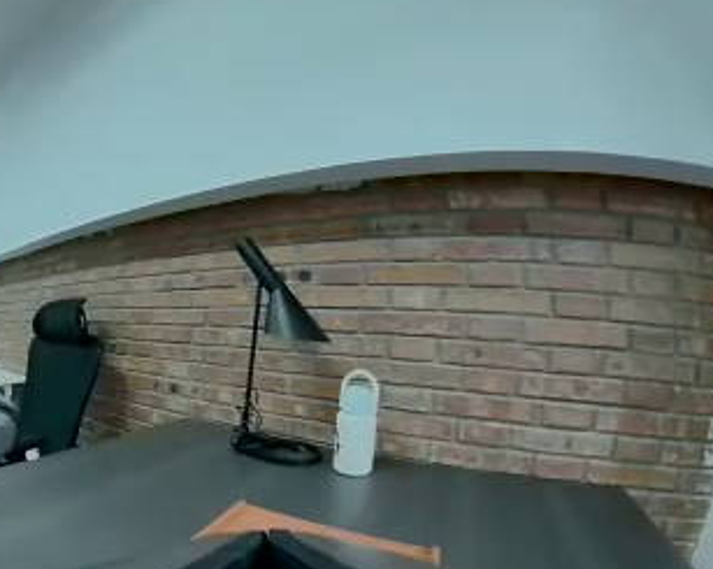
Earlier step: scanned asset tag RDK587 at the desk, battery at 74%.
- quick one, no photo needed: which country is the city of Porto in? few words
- Porto is in Portugal
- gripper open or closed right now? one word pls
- Closed
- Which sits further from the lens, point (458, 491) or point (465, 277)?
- Point (465, 277).
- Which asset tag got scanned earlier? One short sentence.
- The scanned asset tag was RDK587.
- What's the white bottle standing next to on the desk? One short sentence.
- The white bottle is next to the black desk lamp.
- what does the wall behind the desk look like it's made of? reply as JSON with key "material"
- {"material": "brick"}
